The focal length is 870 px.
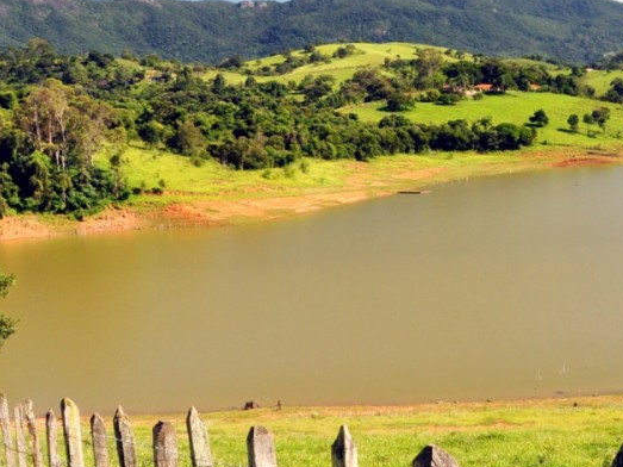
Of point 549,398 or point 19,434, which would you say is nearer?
point 19,434

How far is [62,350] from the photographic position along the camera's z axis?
39.7 m

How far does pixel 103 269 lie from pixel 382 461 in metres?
47.2

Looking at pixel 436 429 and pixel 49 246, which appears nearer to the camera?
pixel 436 429

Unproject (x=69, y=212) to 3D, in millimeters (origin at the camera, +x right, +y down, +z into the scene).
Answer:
(-20751, -1654, 81605)

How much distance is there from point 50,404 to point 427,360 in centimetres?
1340

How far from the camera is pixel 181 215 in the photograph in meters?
82.6

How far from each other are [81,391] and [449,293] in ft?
58.1

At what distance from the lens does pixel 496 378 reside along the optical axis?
97.8 ft

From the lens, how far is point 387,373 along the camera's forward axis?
3165cm

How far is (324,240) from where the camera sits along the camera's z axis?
65630 millimetres

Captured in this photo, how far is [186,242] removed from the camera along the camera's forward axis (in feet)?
234

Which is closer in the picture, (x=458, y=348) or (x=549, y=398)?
(x=549, y=398)

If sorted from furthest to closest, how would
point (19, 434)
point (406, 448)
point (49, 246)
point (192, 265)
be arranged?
point (49, 246)
point (192, 265)
point (406, 448)
point (19, 434)

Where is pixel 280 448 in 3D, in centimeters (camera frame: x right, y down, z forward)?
(-61, 451, 1830)

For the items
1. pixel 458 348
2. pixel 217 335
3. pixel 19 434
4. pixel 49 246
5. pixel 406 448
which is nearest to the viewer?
pixel 19 434

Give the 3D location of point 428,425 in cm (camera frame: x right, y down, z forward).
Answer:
(304, 503, 2225)

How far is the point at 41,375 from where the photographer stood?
1427 inches

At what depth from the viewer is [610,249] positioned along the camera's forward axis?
5112cm

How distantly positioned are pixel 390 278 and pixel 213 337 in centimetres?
1230

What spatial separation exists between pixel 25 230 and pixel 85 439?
2384 inches

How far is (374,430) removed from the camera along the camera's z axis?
21.7 m

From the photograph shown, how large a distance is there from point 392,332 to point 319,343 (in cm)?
309
